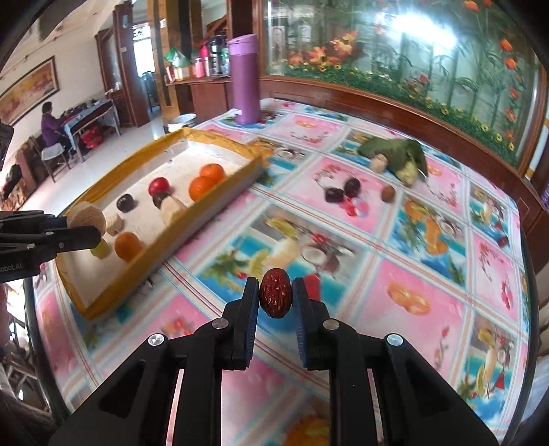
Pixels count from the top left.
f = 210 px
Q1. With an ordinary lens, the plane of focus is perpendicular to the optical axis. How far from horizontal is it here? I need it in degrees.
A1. approx. 43 deg

